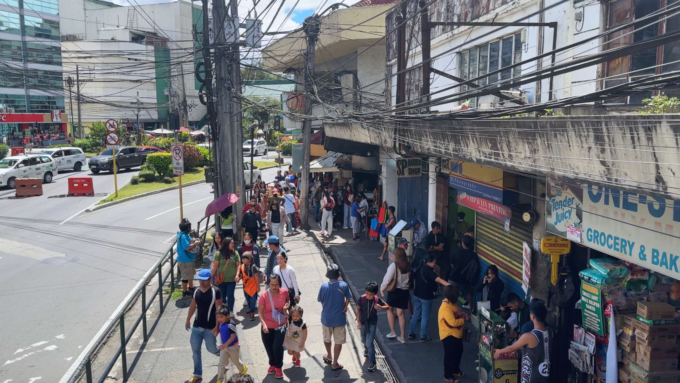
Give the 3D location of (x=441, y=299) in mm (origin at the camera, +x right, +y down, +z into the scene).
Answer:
(2193, 2337, 11586)

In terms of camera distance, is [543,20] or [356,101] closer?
[543,20]

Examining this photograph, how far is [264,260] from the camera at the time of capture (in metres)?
14.7

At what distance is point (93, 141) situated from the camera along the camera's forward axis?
48375 mm

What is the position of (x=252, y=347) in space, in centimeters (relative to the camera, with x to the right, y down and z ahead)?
(-147, 261, 895)

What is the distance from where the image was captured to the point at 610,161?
4.93 meters

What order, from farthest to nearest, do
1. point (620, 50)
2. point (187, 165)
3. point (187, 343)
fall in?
1. point (187, 165)
2. point (187, 343)
3. point (620, 50)

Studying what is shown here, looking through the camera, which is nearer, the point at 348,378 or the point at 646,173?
the point at 646,173

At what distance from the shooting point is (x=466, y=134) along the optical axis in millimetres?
7715

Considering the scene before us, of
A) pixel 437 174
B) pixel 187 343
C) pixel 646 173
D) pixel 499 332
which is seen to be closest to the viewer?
pixel 646 173

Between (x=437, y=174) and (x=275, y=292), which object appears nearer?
(x=275, y=292)

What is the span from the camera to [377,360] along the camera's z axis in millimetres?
8406

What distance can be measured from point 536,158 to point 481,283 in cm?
392

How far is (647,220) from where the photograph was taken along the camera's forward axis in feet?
18.1

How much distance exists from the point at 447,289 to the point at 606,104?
3422 mm

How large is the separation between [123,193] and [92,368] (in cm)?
2001

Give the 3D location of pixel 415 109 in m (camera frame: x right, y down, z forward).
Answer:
(1.79, -1.93, 12.67)

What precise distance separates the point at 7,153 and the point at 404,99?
39532 millimetres

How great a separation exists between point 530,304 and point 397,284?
2503 millimetres

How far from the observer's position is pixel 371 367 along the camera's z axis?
26.3 feet

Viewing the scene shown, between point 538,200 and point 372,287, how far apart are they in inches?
114

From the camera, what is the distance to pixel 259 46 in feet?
45.9

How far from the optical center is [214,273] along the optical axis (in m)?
9.80
